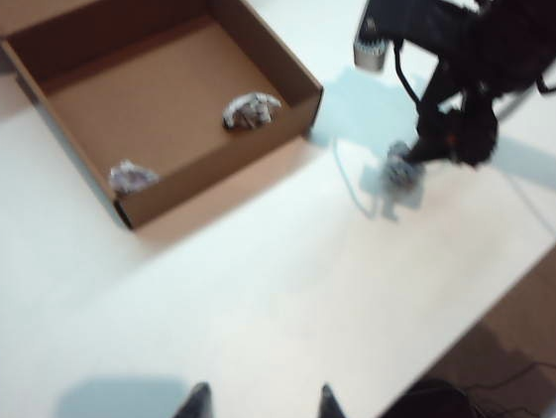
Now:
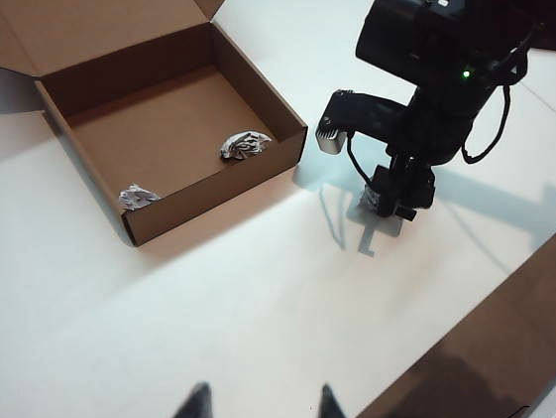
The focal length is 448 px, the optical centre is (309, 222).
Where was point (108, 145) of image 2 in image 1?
[93, 113]
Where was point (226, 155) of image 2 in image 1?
[230, 123]
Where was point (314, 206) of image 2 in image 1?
[332, 174]
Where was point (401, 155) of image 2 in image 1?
moved
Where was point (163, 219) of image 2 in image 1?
[161, 201]
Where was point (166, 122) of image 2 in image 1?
[157, 84]
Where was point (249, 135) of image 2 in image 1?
[255, 100]
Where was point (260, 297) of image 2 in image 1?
[275, 284]
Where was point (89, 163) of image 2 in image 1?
[71, 138]
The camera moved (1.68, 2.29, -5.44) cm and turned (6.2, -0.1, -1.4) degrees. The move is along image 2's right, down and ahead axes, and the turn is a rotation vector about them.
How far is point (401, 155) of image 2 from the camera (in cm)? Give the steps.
In image 1: it moved, so can't triangulate
Estimated depth ~ 42.3 cm
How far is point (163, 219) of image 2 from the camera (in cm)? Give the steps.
In image 1: (161, 201)
Lens distortion: small
With the camera's turn undone = (161, 201) rotated by (-6.2, 0.1, 1.4) degrees = (162, 246)
Parallax in y = 246 - 219 = 27 px
Pixels from centre = 246 - 222 = 24 px
Depth = (focal length * move down - pixels from centre * move ahead) / parallax = (448 * 2.29 - 24 * (-5.44)) / 27 = (1025.92 - (-130.56)) / 27 = 1156.48 / 27 = 42.8 cm
